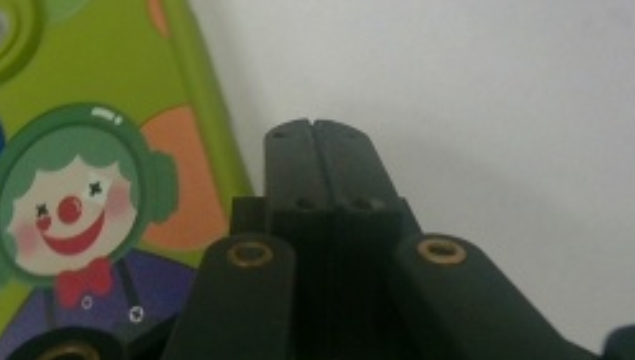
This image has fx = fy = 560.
the point at (434, 118) observed depth	11.7 cm
farther target (the point at (281, 164), the point at (501, 42))	the point at (501, 42)
range to the point at (90, 47)	12.4 cm
the point at (289, 47) distance from viewpoint	12.7 cm
the point at (141, 39) depth from viewpoint	12.3 cm
